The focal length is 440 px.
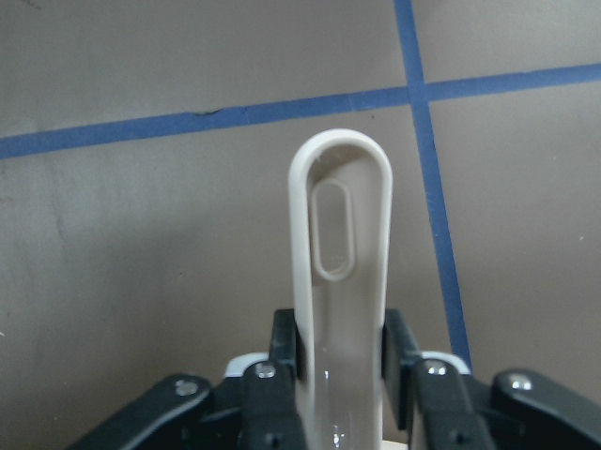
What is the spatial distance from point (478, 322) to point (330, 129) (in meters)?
0.130

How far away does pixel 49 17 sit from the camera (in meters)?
0.211

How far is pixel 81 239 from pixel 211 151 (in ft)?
0.248

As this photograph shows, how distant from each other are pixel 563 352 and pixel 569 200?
0.085 metres

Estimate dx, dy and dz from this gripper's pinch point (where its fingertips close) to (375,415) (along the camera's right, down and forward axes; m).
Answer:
(0.013, 0.032, 0.001)

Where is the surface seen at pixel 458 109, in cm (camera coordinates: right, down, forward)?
(8.1, -6.2, 23.7)

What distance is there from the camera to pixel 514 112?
241mm

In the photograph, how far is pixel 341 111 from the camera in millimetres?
228

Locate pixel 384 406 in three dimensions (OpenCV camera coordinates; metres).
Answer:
(0.039, 0.095, 0.227)

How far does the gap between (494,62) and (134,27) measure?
7.44 inches

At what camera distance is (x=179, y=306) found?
216 mm

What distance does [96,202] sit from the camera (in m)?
0.212

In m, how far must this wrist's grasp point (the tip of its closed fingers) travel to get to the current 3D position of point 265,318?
0.071

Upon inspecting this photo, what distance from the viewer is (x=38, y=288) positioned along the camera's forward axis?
0.208m

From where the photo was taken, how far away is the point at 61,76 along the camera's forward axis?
211 mm

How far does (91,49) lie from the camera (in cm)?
21.3

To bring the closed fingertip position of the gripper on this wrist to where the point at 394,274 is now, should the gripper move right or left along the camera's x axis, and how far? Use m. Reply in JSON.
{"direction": "right", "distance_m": 0.034}

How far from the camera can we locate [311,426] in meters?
0.157

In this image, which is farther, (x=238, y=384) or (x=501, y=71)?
(x=501, y=71)

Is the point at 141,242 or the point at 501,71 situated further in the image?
the point at 501,71

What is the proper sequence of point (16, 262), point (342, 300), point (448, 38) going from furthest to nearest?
1. point (448, 38)
2. point (16, 262)
3. point (342, 300)

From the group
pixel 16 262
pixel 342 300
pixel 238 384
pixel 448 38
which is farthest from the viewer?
pixel 448 38

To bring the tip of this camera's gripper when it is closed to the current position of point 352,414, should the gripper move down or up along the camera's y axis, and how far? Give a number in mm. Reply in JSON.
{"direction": "down", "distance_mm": 33}

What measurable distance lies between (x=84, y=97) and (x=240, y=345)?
0.472ft

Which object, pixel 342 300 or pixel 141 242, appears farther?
pixel 141 242

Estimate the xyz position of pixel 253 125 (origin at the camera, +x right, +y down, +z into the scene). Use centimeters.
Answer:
(-2.8, -5.0, 22.3)

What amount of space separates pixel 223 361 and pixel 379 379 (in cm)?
9.6
